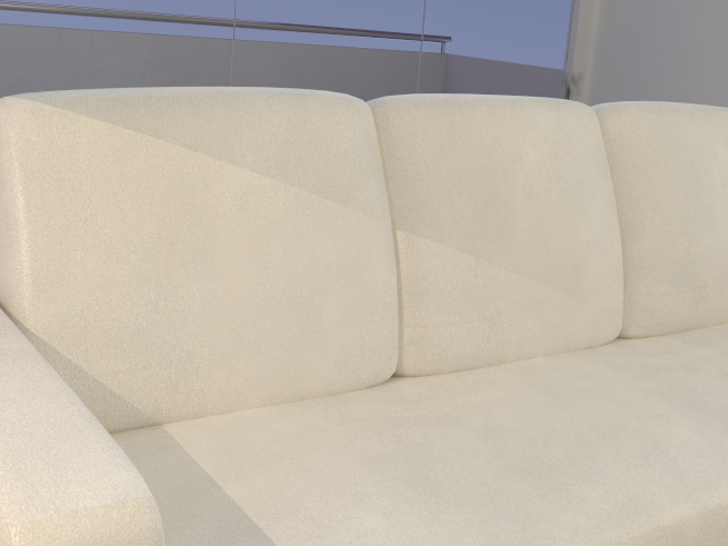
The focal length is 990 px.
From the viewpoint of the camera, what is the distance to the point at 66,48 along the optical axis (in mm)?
3837

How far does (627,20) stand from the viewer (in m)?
5.09

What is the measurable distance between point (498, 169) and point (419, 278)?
0.89 feet

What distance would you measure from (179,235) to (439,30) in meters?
3.54

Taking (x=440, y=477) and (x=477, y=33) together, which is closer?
(x=440, y=477)

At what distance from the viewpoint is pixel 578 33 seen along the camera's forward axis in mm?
5230

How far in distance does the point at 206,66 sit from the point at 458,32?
1.36m

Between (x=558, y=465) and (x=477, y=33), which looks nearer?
(x=558, y=465)

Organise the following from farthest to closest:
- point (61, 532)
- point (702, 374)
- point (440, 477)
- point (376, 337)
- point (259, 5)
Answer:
1. point (259, 5)
2. point (702, 374)
3. point (376, 337)
4. point (440, 477)
5. point (61, 532)

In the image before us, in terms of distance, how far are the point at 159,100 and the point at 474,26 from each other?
11.9 feet

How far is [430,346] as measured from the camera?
5.73 feet

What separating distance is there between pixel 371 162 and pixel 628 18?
12.6 ft

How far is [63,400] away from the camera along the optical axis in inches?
41.8

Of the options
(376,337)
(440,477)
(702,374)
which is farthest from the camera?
(702,374)

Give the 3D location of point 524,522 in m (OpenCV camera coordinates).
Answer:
(0.21, 0.32, 1.27)

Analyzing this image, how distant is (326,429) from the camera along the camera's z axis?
1.48 metres

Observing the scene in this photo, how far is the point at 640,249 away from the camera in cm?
205

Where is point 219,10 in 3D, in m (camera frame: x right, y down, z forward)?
(-0.61, -1.10, 4.13)

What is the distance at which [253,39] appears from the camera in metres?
4.25

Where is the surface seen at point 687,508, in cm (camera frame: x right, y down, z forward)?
(45, 33, 137)

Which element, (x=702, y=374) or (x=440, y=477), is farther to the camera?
(x=702, y=374)

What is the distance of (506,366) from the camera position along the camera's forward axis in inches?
71.7

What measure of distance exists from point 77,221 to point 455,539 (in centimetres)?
67
